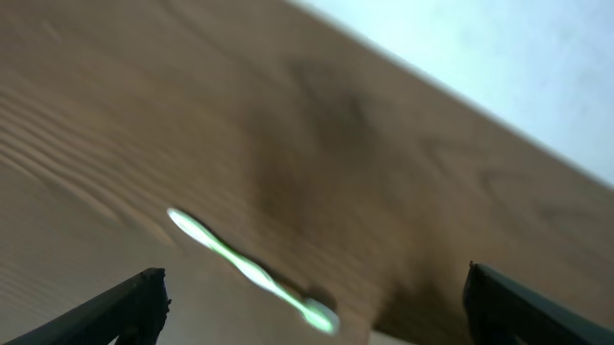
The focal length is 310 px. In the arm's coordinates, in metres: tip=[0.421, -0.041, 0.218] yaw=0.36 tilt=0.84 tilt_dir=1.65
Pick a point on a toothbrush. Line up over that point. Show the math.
Toothbrush: at (320, 316)
Spot straight below the gripper: (238, 282)
Error right in the image ≈ 0.075 m
Error up in the image ≈ -0.029 m
Image right, in the arm's axes = (cos(yaw), sin(yaw)) = (cos(0.36), sin(0.36)) = (0.936, 0.352)
Image up, in the arm's axes = (-sin(yaw), cos(yaw)) = (-0.352, 0.936)
Move = error right × image right + error up × image up = 0.075 × (0.936, 0.352) + (-0.029) × (-0.352, 0.936) = (0.080, -0.001) m
Target = tip + move = (0.421, -0.041) + (0.080, -0.001) = (0.501, -0.042) m
Length of the move = √(0.080² + (-0.001)²) = 0.080 m
Lined up to begin with (within 0.02 m)? 0.080 ≥ 0.02, so no
